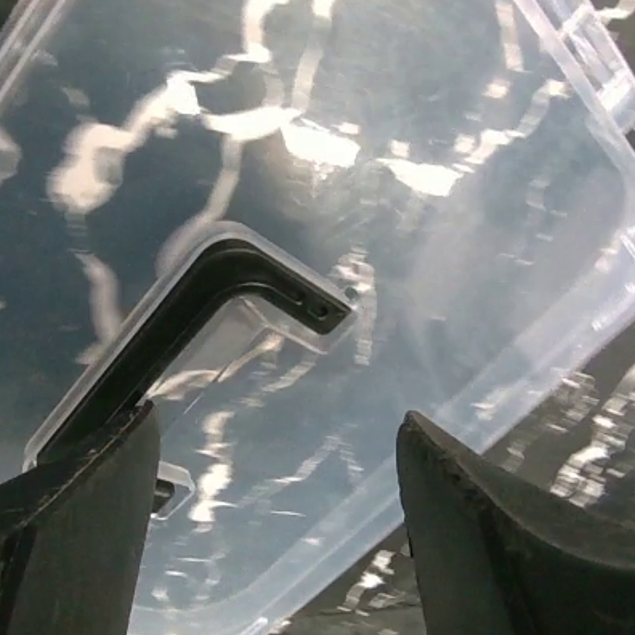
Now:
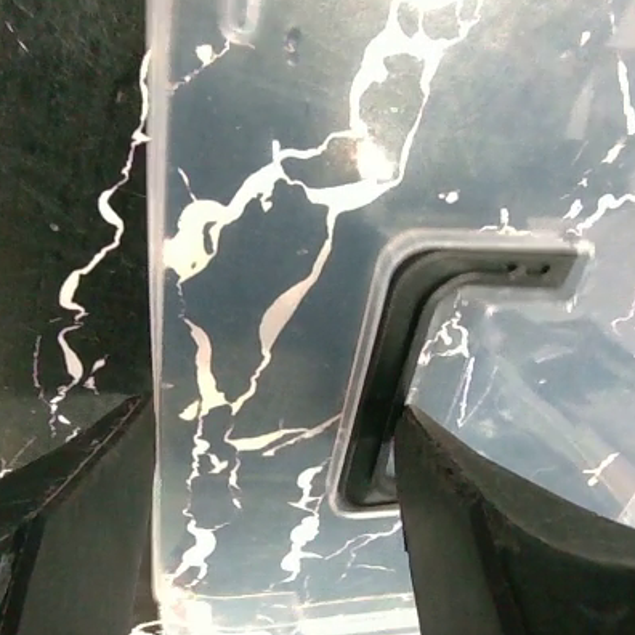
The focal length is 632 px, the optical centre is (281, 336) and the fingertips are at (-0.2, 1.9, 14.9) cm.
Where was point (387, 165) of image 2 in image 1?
[285, 95]
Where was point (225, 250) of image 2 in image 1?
[122, 180]
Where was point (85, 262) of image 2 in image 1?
out of view
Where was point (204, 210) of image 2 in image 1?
[96, 134]
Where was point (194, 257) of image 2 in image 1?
[85, 186]
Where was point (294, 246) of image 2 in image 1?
[193, 176]
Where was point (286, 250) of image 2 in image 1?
[184, 181]
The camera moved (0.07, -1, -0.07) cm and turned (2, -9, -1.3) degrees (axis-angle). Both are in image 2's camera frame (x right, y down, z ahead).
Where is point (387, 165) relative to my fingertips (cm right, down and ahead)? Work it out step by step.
Same point in image 1: (285, 95)
Lens distortion: small
Corrected for the turn = (285, 95) rotated by (-2, 9, 1.3) degrees = (390, 118)
Disparity in y = 118 - 165 = -47 px
Pixels from centre = 118 - 336 = -218 px
Depth = (focal length * move down - pixels from centre * move ahead) / disparity = (632 * (-1) - (-218) * (-0.07)) / (-47) = (-632 - 15.26) / (-47) = -647.26 / (-47) = 13.8 cm
Right of the camera = (x - centre x) * depth / focal length = (387 - 281) * 13.8 / 632 = 2.3 cm
Down from the camera = (y - centre y) * depth / focal length = (165 - 336) * 13.8 / 632 = -3.7 cm
From the fingertips = (right, down, depth) - fingertips = (2.3, -3.7, 13.8) - (-0.2, 1.9, 14.9) = (2.5, -5.6, -1.1) cm
If I closed now, would that point be between the fingertips? no
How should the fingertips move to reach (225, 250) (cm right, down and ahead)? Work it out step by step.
Same point in image 1: (122, 180)
Lens distortion: small
Corrected for the turn = (122, 180) rotated by (-2, 9, 1.3) degrees = (228, 205)
Disparity in y = 205 - 250 = -45 px
Pixels from centre = 205 - 336 = -131 px
Depth = (focal length * move down - pixels from centre * move ahead) / disparity = (632 * (-1) - (-131) * (-0.07)) / (-45) = (-632 - 9.17) / (-45) = -641.17 / (-45) = 14.2 cm
Right of the camera = (x - centre x) * depth / focal length = (225 - 281) * 14.2 / 632 = -1.3 cm
Down from the camera = (y - centre y) * depth / focal length = (250 - 336) * 14.2 / 632 = -1.9 cm
From the fingertips = (right, down, depth) - fingertips = (-1.3, -1.9, 14.2) - (-0.2, 1.9, 14.9) = (-1.1, -3.8, -0.7) cm
If I closed now, would that point be between the fingertips? no
